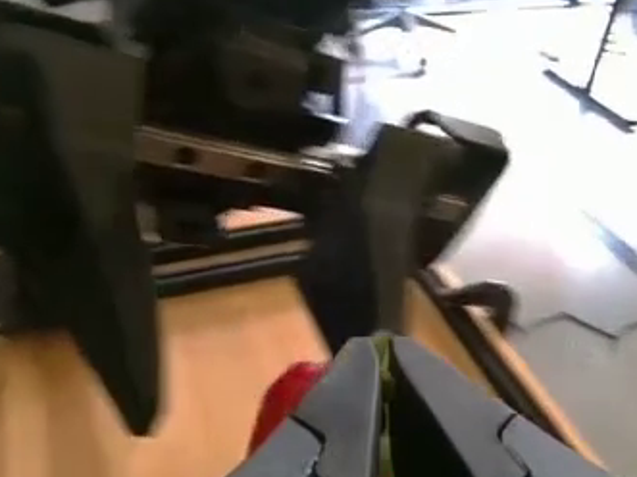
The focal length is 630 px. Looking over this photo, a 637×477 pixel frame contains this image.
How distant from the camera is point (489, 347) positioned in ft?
1.908

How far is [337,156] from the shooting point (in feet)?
0.604

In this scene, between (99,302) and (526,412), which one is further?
(526,412)

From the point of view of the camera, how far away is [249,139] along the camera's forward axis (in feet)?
0.583

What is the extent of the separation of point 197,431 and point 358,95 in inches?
107.92

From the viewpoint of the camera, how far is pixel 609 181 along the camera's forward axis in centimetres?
256.9

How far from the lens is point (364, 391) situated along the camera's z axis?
0.262 feet

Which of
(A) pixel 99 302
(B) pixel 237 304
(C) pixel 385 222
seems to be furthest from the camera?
(B) pixel 237 304

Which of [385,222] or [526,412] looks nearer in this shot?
[385,222]

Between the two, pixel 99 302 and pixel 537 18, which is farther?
pixel 537 18

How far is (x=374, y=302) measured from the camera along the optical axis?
0.463 ft

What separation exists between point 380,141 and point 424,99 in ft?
10.016

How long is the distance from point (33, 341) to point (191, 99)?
48.8 centimetres

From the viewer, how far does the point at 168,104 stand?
0.167 meters

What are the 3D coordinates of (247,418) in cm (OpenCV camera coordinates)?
(-5.9, 15.1, 52.0)

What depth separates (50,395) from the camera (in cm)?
52.9

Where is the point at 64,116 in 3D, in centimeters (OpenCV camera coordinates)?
(-5.1, -2.4, 12.6)

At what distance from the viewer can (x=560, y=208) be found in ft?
7.842

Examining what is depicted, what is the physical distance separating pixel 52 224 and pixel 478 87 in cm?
336.8

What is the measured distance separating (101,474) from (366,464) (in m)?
0.471

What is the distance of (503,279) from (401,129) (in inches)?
76.94

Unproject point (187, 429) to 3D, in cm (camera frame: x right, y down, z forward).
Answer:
(-10.7, 15.7, 50.9)

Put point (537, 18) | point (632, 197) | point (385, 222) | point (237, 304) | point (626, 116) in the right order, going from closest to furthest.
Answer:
point (385, 222)
point (237, 304)
point (632, 197)
point (626, 116)
point (537, 18)
